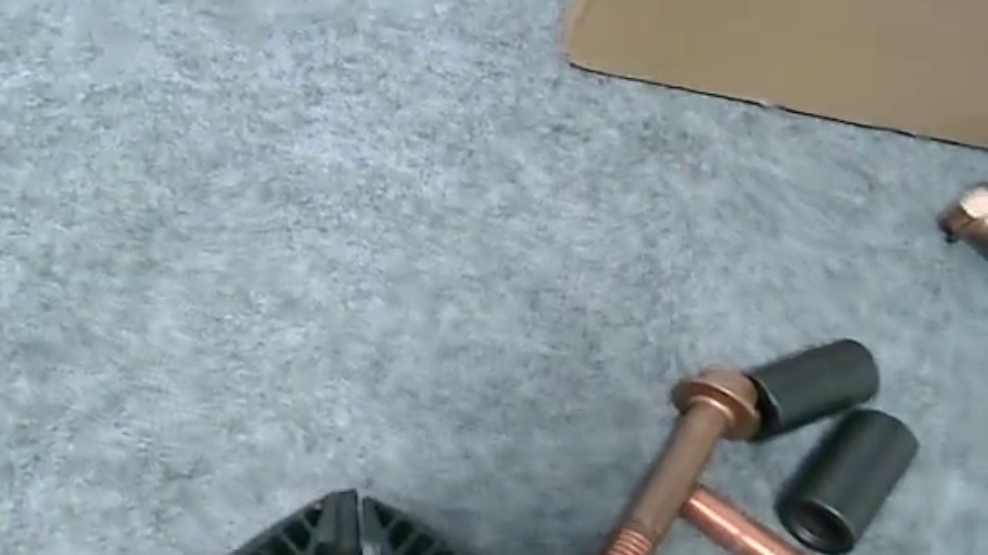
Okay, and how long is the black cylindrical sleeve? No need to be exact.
4cm

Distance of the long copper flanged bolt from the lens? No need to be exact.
18cm

